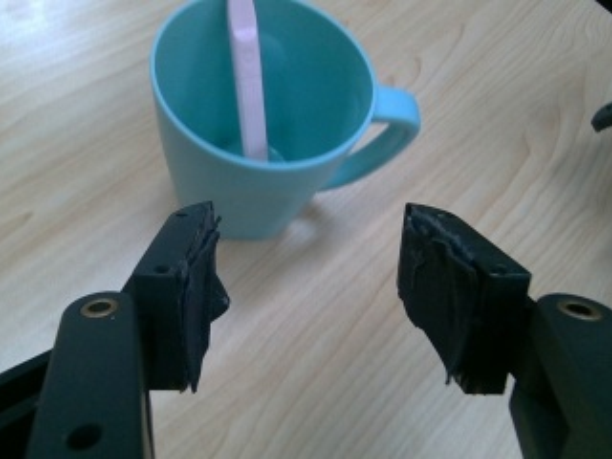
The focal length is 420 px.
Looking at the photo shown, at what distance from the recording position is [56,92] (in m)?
0.238

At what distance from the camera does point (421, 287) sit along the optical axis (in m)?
0.098

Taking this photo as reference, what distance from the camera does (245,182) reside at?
0.155m

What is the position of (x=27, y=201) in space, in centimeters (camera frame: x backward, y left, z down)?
(-21.0, 15.0, -1.5)

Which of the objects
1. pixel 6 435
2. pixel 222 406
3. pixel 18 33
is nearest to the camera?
pixel 6 435

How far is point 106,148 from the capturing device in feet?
0.765

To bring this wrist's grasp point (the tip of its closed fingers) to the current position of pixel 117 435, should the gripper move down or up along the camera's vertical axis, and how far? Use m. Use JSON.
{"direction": "down", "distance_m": 0.016}

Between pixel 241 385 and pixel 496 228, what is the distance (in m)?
0.194

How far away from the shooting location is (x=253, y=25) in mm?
163

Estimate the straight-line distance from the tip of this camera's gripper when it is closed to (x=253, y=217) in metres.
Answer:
0.086

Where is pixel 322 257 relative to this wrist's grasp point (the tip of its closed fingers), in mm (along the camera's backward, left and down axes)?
(-131, -10, 9)

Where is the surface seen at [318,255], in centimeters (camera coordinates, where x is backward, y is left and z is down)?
(-24.4, -0.7, 1.5)

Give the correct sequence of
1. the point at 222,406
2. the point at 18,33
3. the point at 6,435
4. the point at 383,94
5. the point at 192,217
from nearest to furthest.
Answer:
1. the point at 6,435
2. the point at 192,217
3. the point at 383,94
4. the point at 222,406
5. the point at 18,33

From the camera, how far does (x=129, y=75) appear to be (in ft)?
0.839

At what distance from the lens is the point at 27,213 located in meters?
0.208

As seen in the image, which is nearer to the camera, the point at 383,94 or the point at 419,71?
the point at 383,94

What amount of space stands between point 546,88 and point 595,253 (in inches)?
5.57

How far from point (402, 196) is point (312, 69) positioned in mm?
112

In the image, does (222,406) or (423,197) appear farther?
(423,197)

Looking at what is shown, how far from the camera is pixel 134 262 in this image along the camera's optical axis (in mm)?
214

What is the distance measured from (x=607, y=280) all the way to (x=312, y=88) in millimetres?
241

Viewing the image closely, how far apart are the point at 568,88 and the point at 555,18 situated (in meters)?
0.083

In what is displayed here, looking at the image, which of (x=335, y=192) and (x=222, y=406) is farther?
(x=335, y=192)

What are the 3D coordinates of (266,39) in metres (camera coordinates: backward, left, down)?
(-0.193, 0.019, -0.089)

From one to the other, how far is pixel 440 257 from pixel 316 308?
0.488ft

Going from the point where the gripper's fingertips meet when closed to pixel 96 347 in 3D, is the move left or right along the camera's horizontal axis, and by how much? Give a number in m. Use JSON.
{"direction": "left", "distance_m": 0.030}

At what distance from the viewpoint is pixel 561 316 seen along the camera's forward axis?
0.235 ft
